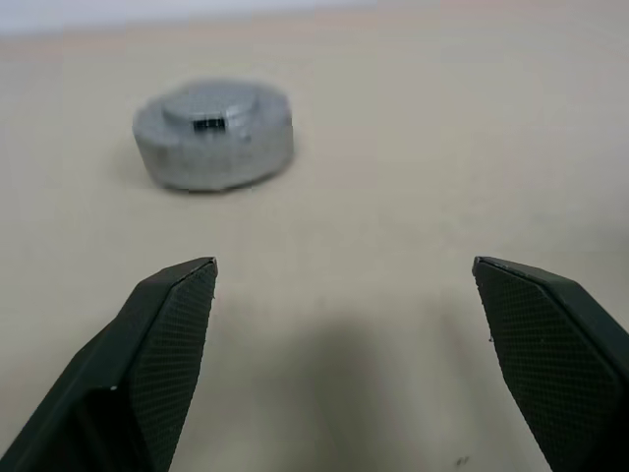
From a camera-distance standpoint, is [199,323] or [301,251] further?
[301,251]

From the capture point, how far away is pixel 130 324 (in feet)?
0.212

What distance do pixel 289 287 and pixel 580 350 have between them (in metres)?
0.092

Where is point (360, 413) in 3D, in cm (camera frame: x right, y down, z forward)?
(1.3, 4.8, 10.5)

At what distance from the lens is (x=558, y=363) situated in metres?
0.067

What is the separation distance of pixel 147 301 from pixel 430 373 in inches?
3.13

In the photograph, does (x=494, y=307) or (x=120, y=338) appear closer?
(x=120, y=338)

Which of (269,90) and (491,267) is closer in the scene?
(491,267)

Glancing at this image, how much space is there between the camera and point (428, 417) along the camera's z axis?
0.330ft

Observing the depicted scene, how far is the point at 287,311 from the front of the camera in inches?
5.11

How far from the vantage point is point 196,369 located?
8.3 centimetres

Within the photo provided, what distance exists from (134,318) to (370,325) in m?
0.078

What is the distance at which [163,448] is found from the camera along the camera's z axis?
66 millimetres

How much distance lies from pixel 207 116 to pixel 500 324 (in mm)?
146

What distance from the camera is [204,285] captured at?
9.2 cm

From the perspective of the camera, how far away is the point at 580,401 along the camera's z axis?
0.062 meters

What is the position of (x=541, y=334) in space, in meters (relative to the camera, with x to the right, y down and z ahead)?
(0.043, 0.018, 0.072)

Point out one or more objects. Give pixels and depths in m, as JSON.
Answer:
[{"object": "lid", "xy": [214, 131], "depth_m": 0.177}]
